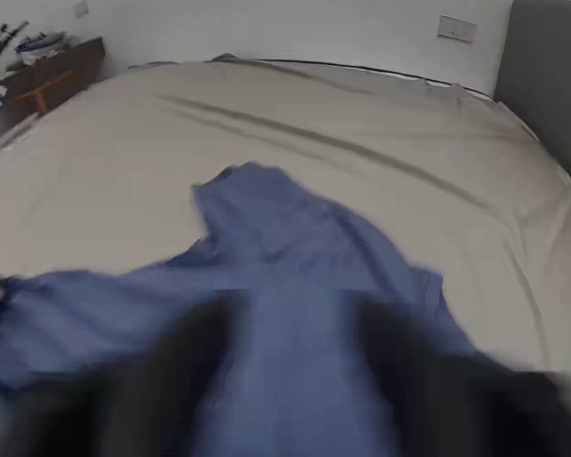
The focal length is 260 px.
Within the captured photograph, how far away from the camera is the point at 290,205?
0.377 meters

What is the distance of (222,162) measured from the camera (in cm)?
48.0

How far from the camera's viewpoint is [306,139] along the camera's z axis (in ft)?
1.749

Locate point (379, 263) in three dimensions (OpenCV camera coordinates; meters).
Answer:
(0.114, 0.045, 0.305)

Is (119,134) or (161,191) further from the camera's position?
(119,134)

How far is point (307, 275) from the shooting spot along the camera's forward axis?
297mm

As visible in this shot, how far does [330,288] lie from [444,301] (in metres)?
0.145

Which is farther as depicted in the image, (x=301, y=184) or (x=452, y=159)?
(x=452, y=159)

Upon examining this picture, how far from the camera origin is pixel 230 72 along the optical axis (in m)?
0.924

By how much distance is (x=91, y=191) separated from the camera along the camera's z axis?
1.398ft

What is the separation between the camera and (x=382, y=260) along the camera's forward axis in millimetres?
308

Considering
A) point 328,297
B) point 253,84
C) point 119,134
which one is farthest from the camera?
point 253,84

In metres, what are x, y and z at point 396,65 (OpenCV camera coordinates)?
(0.492, -0.700, 0.928)

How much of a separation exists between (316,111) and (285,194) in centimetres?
36.5

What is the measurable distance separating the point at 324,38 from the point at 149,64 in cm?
101.6

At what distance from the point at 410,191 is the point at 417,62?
875 mm

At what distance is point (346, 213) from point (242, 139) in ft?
0.983

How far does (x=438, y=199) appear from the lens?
40.0 cm

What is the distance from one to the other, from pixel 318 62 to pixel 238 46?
0.403 metres

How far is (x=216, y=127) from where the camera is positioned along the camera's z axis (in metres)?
0.576

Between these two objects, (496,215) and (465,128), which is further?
(465,128)

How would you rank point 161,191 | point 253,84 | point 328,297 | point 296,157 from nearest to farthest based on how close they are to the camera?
point 328,297, point 161,191, point 296,157, point 253,84

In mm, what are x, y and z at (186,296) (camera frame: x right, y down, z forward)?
(-113, 80, 284)
